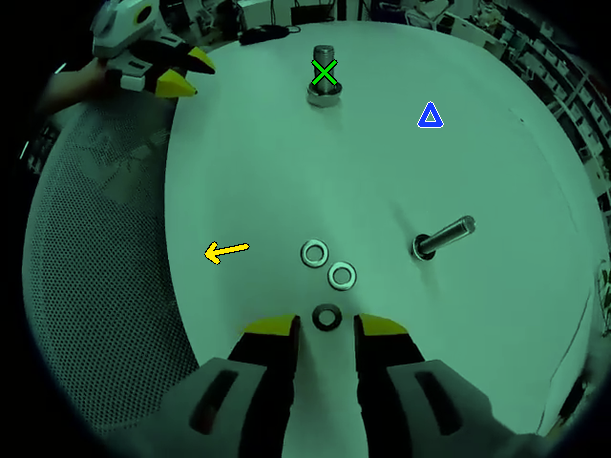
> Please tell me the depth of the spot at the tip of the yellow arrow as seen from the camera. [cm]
Roughly 14.2cm
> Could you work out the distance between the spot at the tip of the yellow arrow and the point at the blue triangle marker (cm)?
Roughly 27.1cm
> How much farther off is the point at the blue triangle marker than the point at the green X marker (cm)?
Roughly 3.5cm
